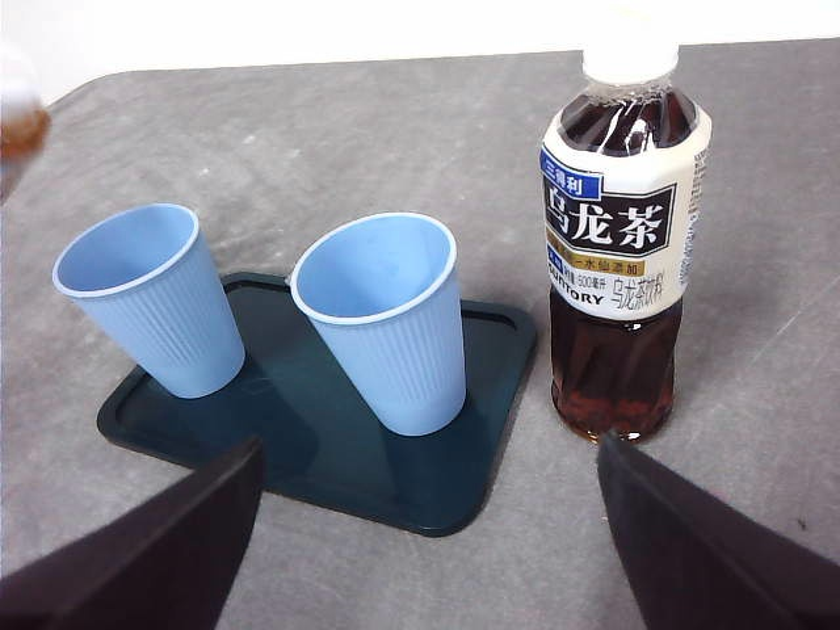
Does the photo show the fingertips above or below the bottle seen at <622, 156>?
Below
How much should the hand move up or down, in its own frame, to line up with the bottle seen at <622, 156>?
4.9 centimeters up
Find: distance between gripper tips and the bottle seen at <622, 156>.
Approximately 12.6 centimeters
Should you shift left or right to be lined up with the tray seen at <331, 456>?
Left
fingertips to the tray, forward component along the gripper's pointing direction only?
Approximately 17.9 centimeters
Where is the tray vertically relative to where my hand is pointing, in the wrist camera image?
12.5 centimeters down
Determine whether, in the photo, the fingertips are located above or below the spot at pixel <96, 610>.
Above
